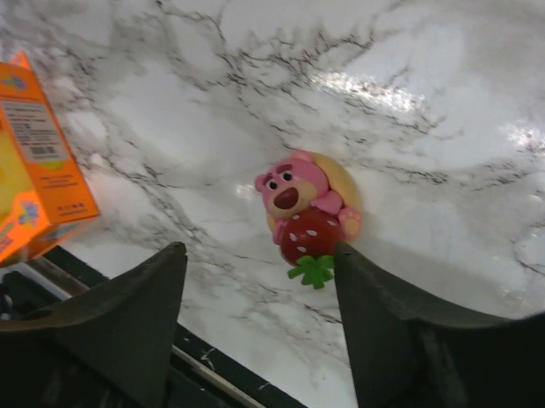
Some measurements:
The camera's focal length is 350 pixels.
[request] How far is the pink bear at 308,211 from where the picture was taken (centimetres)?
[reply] 16.8 centimetres
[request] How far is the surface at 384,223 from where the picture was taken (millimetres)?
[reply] 195 millimetres
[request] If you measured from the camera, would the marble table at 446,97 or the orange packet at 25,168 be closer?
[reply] the marble table
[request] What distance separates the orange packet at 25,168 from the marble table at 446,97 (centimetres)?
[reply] 27.3 centimetres
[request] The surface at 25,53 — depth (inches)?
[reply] 11.1 inches
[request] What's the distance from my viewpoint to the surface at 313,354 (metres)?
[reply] 0.224 metres
